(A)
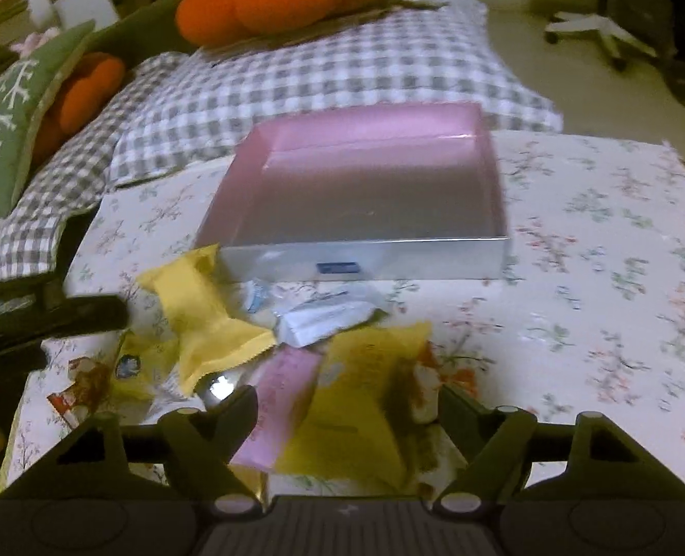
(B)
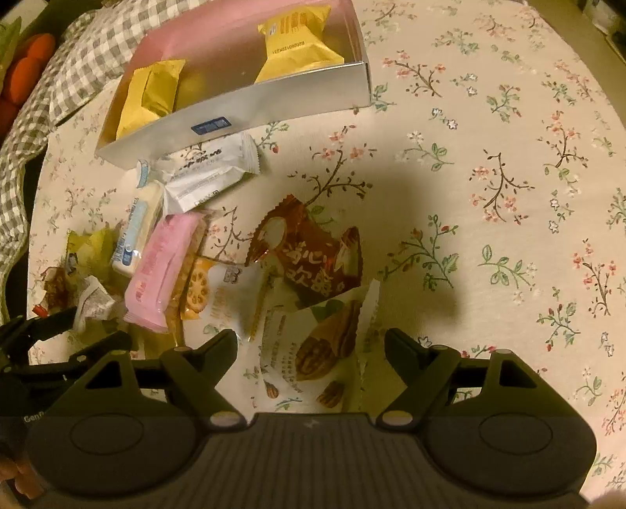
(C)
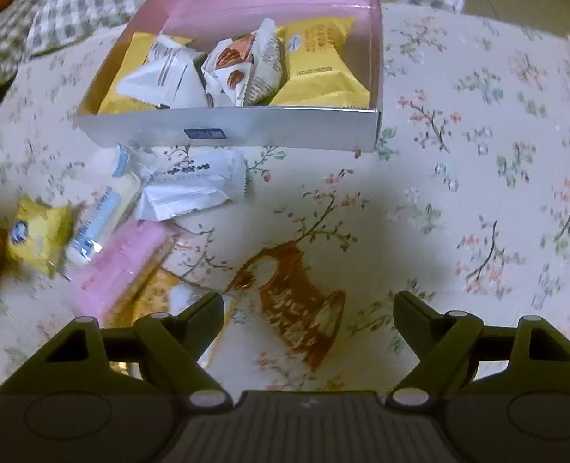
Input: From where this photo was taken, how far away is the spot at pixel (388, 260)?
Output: 21.1 centimetres.
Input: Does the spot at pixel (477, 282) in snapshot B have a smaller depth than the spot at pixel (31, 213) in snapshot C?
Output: Yes.
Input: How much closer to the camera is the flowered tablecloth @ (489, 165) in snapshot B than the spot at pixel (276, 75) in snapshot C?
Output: 7.4 centimetres.
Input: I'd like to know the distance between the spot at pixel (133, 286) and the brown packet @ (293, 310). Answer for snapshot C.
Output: 10.6 centimetres.
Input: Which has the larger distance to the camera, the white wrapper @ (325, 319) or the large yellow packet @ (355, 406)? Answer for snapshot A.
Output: The white wrapper.
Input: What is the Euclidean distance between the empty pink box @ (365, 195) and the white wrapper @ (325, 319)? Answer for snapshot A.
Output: 15.6 centimetres.
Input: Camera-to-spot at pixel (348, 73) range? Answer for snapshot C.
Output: 21.1 centimetres.
